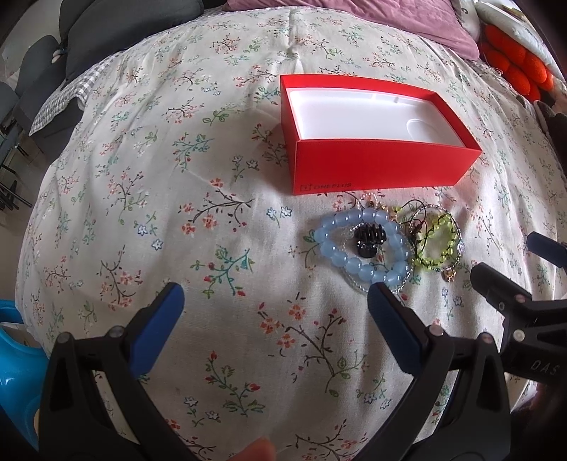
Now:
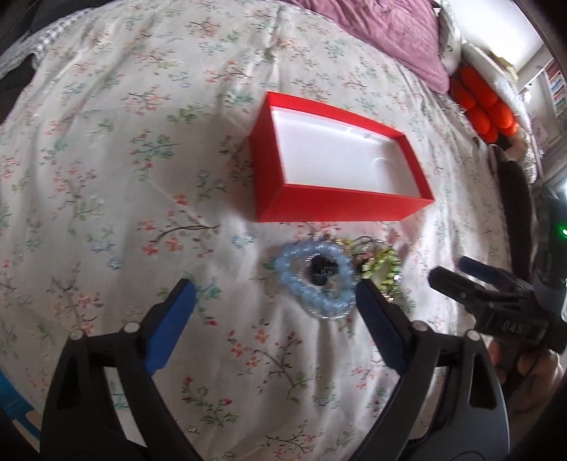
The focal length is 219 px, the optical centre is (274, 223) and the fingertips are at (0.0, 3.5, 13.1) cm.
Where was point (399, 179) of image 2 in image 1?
[439, 137]
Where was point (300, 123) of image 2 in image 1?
[320, 97]
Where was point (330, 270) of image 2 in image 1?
[377, 239]
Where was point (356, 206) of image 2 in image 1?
[393, 164]
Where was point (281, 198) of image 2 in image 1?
[301, 157]
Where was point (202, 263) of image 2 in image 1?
[235, 236]
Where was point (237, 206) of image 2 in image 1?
[272, 182]
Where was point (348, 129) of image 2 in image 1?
[373, 96]
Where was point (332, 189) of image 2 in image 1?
[354, 142]
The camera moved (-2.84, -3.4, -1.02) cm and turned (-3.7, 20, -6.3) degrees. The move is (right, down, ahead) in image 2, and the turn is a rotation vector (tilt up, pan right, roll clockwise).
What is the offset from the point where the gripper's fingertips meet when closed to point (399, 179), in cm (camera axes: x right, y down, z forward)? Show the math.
Match in image 1: (439, 137)
Lens distortion: too large to triangulate
Depth ≈ 22.1 cm
Right of the camera ≈ 14.6 cm
Down from the camera ≈ -5.2 cm
Offset = (right, down, depth) - fingertips = (14.6, -5.2, 22.1) - (0.0, 3.5, 13.1) = (14.6, -8.7, 9.0) cm
If I closed now, would that point be between the fingertips? no
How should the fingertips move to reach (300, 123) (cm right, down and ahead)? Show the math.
Match in image 1: (320, 97)
Lens distortion: too large to triangulate
Depth ≈ 19.0 cm
Right of the camera ≈ 2.5 cm
Down from the camera ≈ -9.5 cm
Offset = (right, down, depth) - fingertips = (2.5, -9.5, 19.0) - (0.0, 3.5, 13.1) = (2.5, -13.0, 5.9) cm
If I closed now, would that point be between the fingertips? no
